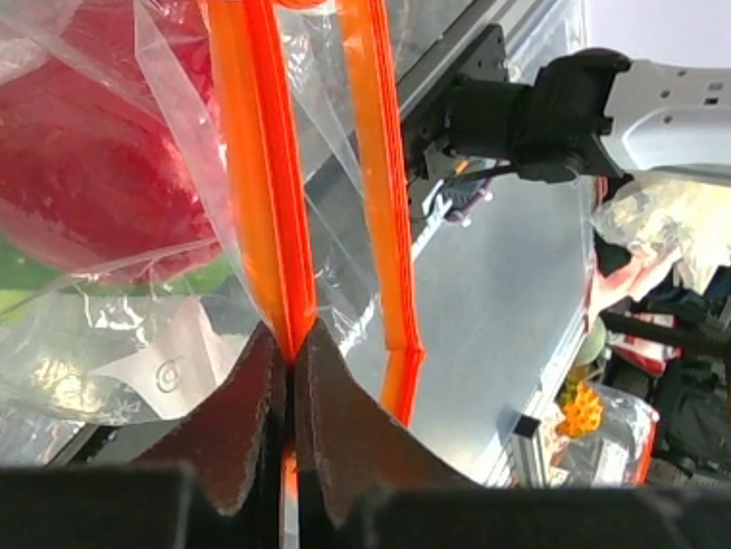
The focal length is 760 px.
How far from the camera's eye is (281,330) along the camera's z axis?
13.0 cm

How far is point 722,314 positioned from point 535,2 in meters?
2.628

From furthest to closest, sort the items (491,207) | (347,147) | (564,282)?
(564,282) > (491,207) > (347,147)

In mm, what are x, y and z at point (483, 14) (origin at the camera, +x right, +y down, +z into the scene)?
(101, -224, 649)

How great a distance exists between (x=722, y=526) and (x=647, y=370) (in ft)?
13.368

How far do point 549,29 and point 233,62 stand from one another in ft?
2.385

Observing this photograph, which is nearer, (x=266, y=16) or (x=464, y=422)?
(x=266, y=16)

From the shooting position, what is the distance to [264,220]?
0.126 m

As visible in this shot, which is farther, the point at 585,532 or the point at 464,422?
the point at 464,422

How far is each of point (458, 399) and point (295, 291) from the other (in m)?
0.677

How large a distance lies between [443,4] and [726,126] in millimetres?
233

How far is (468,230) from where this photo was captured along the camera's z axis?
2.361 feet

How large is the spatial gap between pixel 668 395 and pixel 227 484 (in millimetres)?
4010

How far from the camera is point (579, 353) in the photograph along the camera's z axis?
120.7 centimetres

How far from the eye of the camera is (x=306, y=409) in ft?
0.326

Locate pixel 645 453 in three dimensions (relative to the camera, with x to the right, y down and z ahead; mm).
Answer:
(548, 351, 1547)

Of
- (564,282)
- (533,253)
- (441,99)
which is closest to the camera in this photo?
(441,99)

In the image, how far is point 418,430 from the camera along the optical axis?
722mm

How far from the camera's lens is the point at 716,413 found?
12.007 ft

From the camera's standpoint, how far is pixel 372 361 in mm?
623

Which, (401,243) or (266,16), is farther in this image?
(401,243)

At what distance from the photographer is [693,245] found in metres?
0.974

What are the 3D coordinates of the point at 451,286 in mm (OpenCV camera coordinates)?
(78, 10, 713)
